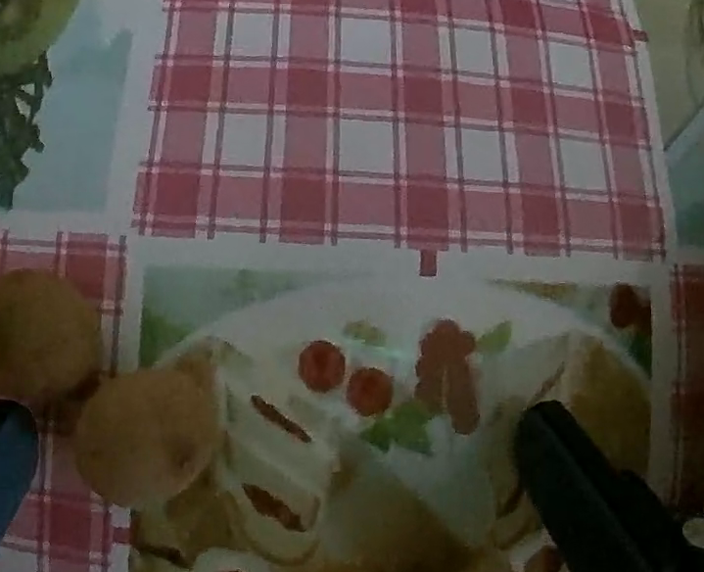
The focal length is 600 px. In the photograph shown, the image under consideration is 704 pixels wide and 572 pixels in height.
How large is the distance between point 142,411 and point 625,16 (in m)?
0.15

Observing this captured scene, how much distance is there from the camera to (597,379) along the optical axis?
123mm

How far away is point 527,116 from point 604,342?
0.176ft

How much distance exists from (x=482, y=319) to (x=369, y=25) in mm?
70

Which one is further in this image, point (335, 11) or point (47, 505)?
point (335, 11)

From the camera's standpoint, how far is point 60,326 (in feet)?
0.30

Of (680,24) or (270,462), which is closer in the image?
(270,462)

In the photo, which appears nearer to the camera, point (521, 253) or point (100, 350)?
point (100, 350)

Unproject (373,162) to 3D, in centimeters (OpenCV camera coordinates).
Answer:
(0.5, -2.6, 12.4)

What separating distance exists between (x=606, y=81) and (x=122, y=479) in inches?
5.46

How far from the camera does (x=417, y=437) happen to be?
11.7 cm

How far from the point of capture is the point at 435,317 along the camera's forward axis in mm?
121

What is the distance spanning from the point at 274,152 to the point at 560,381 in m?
0.08

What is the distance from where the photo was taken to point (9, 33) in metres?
0.12

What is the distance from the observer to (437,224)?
0.12 m

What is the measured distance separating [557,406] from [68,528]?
0.10m

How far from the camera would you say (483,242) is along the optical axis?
124 millimetres

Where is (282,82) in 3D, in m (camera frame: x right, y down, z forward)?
(-0.015, -0.044, 0.125)

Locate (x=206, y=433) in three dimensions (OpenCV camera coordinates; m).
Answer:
(-0.024, 0.026, 0.099)

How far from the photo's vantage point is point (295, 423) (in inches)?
4.50

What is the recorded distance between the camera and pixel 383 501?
11.4 cm
